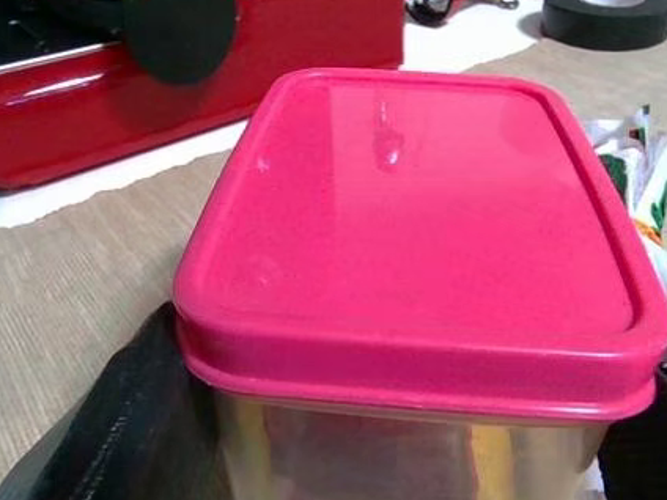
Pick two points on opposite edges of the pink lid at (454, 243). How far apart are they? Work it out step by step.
Actual size ≈ 6.2 cm
Opposite edges: (198, 223), (647, 259)
Size in the image = sqrt((647 - 198)^2 + (259 - 223)^2) = 450 px
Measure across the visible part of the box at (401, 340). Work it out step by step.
Actual size ≈ 5.5 cm
Opposite edges: (179, 328), (659, 355)
Size in the image = sqrt((659 - 179)^2 + (355 - 328)^2) = 481 px
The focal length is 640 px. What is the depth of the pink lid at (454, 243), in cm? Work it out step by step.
Distance from the camera = focal length * actual size / size in the image = 640 * 6.2 / 450 = 8.8 cm
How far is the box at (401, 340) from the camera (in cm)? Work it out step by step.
Distance from the camera = focal length * actual size / size in the image = 640 * 5.5 / 481 = 7.3 cm
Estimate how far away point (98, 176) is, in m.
0.253
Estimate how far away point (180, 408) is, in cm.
7.3
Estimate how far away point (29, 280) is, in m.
0.199
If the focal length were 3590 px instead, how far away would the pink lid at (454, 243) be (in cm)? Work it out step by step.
Distance from the camera = focal length * actual size / size in the image = 3590 * 6.2 / 450 = 49.5 cm
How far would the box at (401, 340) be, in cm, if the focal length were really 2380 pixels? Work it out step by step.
Distance from the camera = focal length * actual size / size in the image = 2380 * 5.5 / 481 = 27.2 cm
